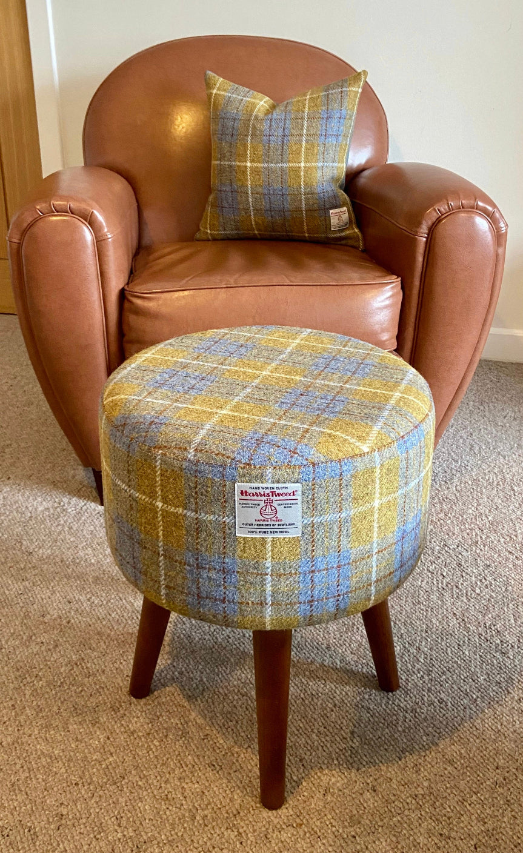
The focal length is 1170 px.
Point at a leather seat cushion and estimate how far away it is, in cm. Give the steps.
Location: (259, 291)
Edge pixels: (125, 291), (399, 291)
Size in pixels = 399 - 125 = 274 px
Actual size ≈ 48.4 cm
Depth = focal length · actual size / size in pixels = 1170 · 48.4 / 274 = 206.7 cm
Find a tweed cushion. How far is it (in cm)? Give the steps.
Location: (266, 441)
Edge pixels: (102, 472), (430, 474)
Size in pixels = √((430 - 102)² + (474 - 472)²) = 328 px
Actual size ≈ 42.6 cm
Depth = focal length · actual size / size in pixels = 1170 · 42.6 / 328 = 152.0 cm
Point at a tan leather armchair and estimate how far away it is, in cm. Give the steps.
Location: (182, 285)
Edge pixels: (12, 230), (503, 248)
Size in pixels = √((503 - 12)² + (248 - 230)²) = 491 px
Actual size ≈ 88.7 cm
Depth = focal length · actual size / size in pixels = 1170 · 88.7 / 491 = 211.4 cm
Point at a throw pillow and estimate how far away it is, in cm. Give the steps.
Location: (282, 163)
Edge pixels: (265, 238), (299, 94)
Size in pixels = √((299 - 265)² + (238 - 94)²) = 148 px
Actual size ≈ 29.2 cm
Depth = focal length · actual size / size in pixels = 1170 · 29.2 / 148 = 230.8 cm
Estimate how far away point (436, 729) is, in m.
1.710
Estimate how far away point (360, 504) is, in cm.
149.1
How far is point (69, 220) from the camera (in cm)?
196.2
